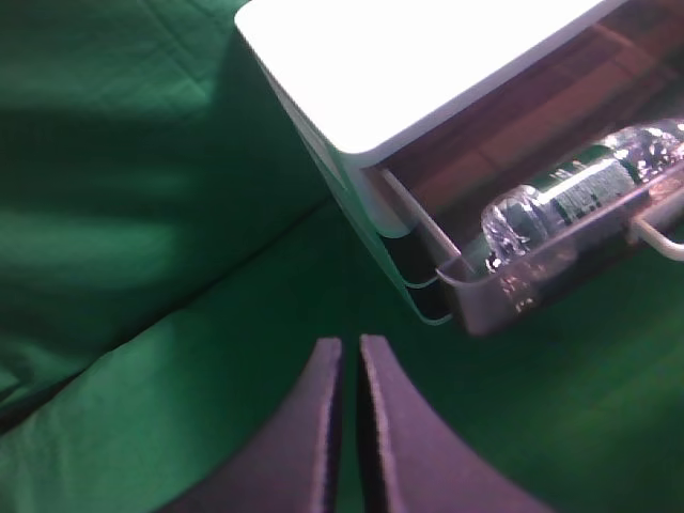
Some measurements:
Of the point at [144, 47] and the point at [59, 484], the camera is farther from the point at [59, 484].
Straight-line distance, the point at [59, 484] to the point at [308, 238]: 42.1 cm.
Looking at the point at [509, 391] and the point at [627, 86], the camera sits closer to the point at [627, 86].
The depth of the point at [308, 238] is 70.9 cm.
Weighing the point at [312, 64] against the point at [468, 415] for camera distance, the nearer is the point at [312, 64].
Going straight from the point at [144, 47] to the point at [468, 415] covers 47.0 cm.
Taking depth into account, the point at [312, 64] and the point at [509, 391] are 36.1 cm apart.
